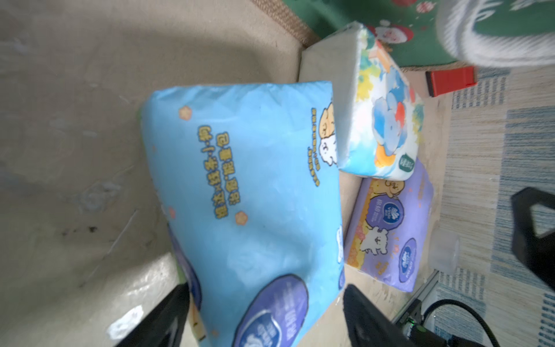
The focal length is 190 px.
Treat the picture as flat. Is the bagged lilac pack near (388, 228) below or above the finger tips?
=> Above.
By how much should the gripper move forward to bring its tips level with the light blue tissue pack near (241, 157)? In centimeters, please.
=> About 0.6 cm.
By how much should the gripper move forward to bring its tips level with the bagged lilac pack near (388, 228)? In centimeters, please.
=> About 9.5 cm.
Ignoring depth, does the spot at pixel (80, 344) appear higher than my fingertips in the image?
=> No.
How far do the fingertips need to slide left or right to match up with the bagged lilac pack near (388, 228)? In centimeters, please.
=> Right: 12.8 cm.
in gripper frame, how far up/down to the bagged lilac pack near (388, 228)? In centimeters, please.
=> Down: 5.8 cm.
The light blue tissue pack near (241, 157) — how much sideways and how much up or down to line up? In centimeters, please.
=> Left: 1.0 cm; up: 5.8 cm.
